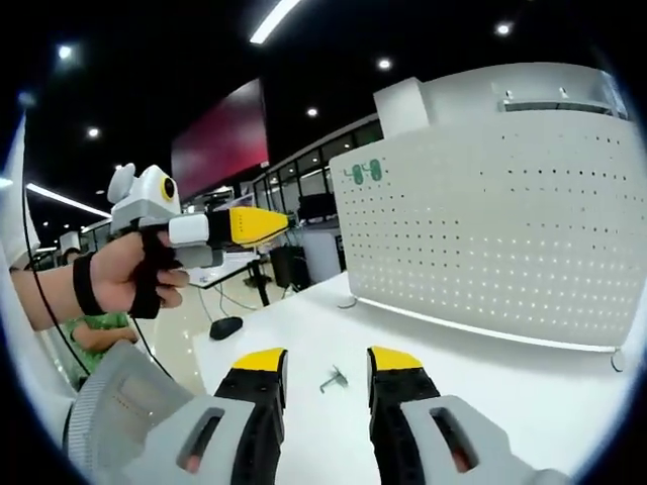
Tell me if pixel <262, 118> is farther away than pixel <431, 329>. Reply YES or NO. YES
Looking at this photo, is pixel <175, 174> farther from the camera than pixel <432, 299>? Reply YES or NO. YES
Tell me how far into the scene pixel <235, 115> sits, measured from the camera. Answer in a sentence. Pixel <235, 115> sits 59.3 cm from the camera.
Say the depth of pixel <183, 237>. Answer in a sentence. Pixel <183, 237> appears at a camera distance of 13.1 cm.
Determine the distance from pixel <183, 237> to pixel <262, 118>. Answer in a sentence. Between pixel <183, 237> and pixel <262, 118>, the distance is 60.3 cm.
